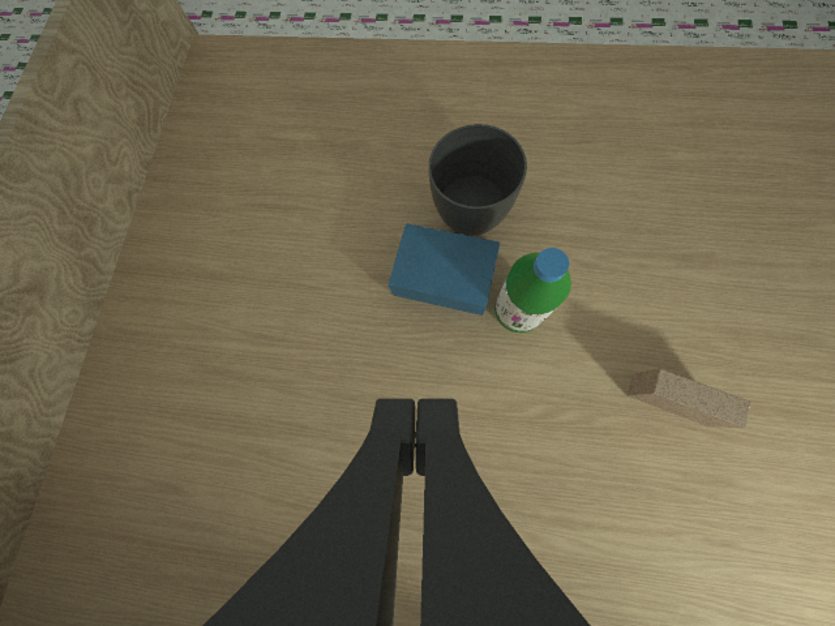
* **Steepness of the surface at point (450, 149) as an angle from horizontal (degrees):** 87
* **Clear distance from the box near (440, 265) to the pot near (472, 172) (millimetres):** 12
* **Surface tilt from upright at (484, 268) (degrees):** 90
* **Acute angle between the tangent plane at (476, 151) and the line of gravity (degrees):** 6
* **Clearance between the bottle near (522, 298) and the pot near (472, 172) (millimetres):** 77
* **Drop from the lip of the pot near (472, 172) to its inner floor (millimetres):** 90
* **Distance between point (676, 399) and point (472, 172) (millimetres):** 393
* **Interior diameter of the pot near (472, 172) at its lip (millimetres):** 115
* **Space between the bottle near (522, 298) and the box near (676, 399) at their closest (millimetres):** 131
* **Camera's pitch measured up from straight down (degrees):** 15
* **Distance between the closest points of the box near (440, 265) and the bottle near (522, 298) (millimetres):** 13
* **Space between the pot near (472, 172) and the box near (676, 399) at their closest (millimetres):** 257
